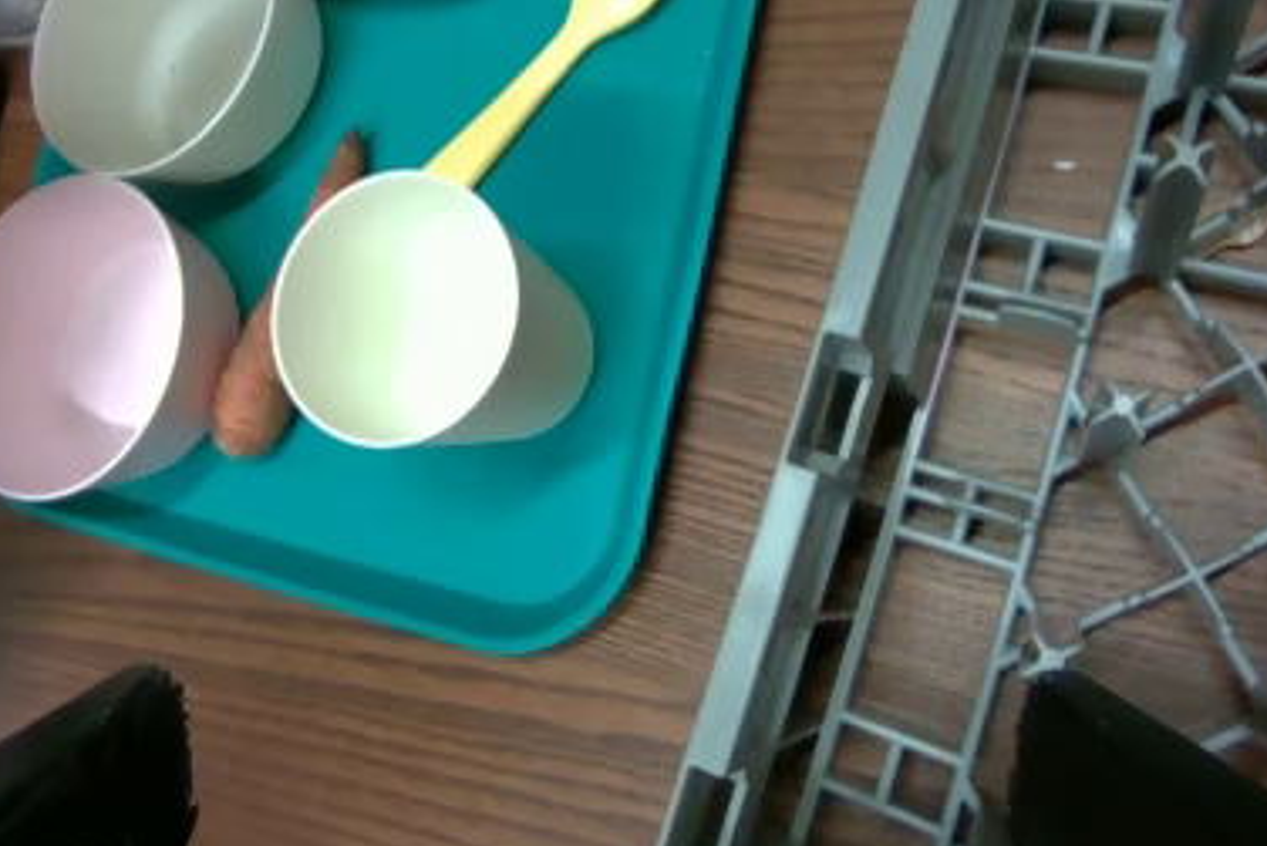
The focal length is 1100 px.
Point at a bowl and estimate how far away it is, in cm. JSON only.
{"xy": [92, 311], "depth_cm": 43.7}
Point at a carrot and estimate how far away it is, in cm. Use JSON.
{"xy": [251, 423], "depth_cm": 38.2}
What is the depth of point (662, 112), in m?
0.369
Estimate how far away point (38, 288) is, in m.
0.429
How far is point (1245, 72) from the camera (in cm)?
29.9
